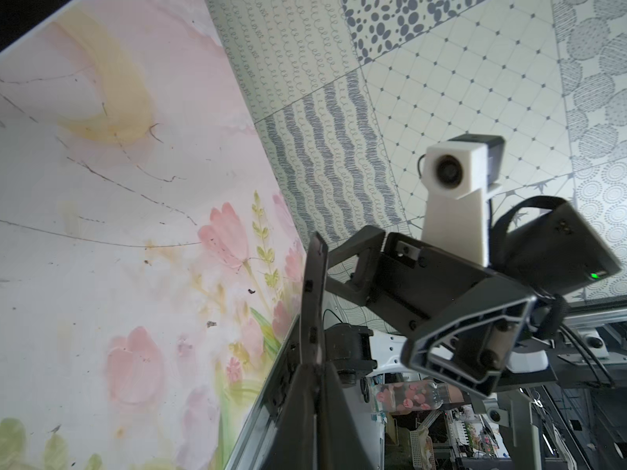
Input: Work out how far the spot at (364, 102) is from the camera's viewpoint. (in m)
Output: 0.604 m.
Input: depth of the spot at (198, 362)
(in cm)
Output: 32.8 cm.
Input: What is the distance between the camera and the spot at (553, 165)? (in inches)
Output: 21.5 in.
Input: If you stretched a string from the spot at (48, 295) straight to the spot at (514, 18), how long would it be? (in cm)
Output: 77.6 cm.
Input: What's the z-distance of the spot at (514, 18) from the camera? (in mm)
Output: 481 mm.
